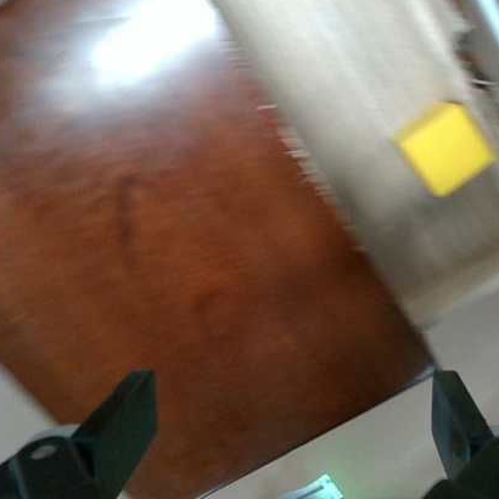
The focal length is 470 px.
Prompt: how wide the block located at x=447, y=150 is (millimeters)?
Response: Around 53 millimeters, I'd say.

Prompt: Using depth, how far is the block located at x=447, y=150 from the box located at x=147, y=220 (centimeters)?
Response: I get 20.7 centimeters.

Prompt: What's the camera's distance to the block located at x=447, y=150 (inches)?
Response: Maybe 13.1 inches.

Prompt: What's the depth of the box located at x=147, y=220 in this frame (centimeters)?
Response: 29.5 centimeters, roughly.

